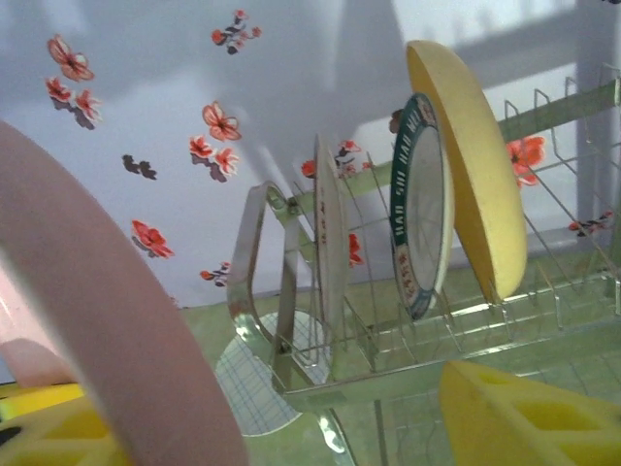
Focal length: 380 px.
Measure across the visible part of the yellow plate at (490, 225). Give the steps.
Physical size ≈ 15.9 cm
Edge pixels: (436, 43), (513, 292)
Apparent size = √((513 − 436)² + (292 − 43)²) = 261 px
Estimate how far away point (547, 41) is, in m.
0.442
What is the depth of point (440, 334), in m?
0.630
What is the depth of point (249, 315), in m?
0.289
